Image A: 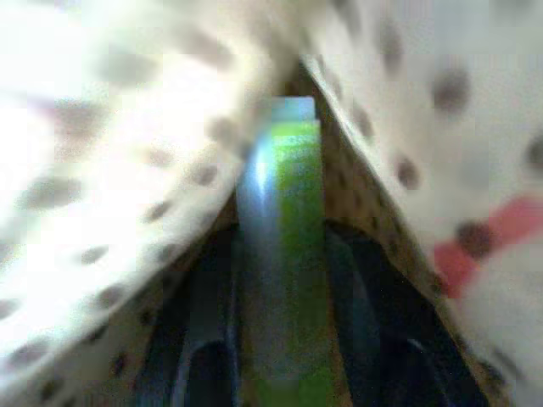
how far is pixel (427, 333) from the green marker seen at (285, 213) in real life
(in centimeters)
It's about 4.2 centimeters.
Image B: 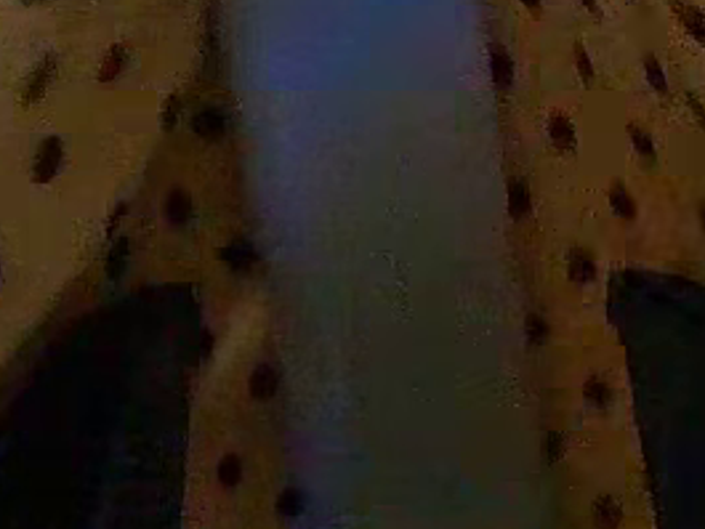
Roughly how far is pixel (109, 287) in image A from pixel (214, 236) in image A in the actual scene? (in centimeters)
roughly 2.6 centimeters
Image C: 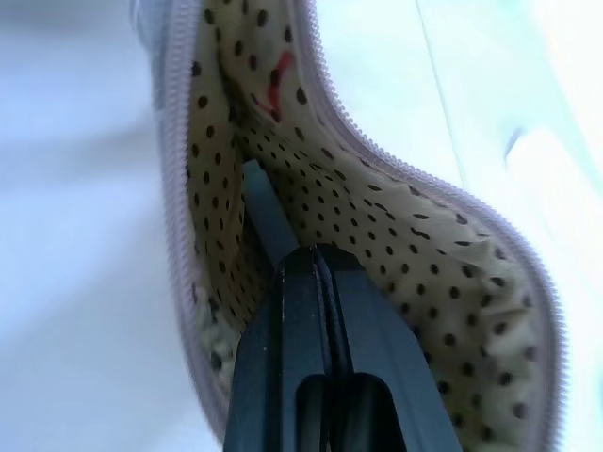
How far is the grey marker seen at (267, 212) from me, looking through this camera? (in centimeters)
13.1 centimeters, roughly.
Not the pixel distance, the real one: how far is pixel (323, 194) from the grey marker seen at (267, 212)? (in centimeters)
About 2.9 centimeters, straight-line.
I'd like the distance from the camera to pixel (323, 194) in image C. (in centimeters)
Its depth is about 10.8 centimeters.
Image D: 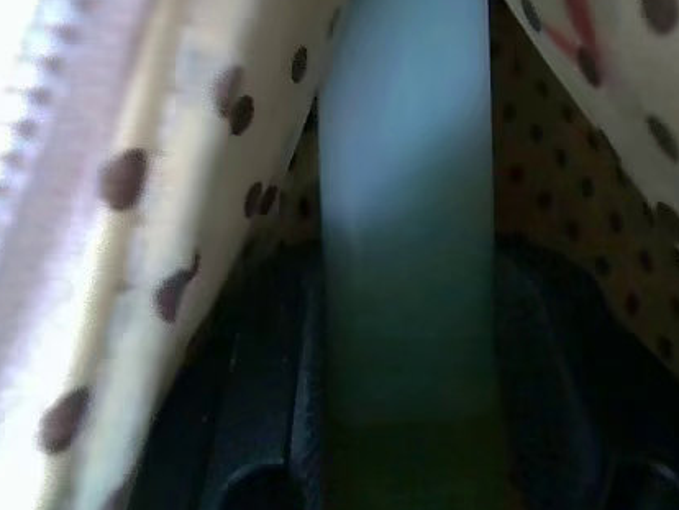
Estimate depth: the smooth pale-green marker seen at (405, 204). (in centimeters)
I'd estimate 8.4 centimeters.
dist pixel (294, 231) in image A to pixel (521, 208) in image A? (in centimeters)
It comes to 4.9 centimeters.
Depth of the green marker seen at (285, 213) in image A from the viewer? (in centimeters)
Depth: 8.6 centimeters.
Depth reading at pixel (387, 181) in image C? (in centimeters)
Maybe 8.0 centimeters.
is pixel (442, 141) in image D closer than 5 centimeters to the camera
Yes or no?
no
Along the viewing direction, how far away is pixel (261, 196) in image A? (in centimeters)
8.5 centimeters or so.
